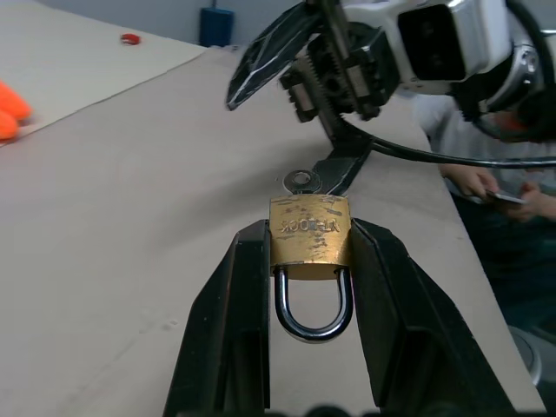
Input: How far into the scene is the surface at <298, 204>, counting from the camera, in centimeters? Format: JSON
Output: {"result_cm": 9.7}
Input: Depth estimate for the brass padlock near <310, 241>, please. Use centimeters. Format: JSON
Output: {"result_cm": 8.9}
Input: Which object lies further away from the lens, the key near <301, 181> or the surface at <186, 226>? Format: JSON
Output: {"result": "surface at <186, 226>"}
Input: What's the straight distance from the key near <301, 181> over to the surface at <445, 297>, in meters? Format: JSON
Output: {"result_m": 0.062}
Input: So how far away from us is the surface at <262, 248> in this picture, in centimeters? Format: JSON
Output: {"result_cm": 8.1}
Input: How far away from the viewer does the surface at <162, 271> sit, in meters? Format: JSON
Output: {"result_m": 0.196}
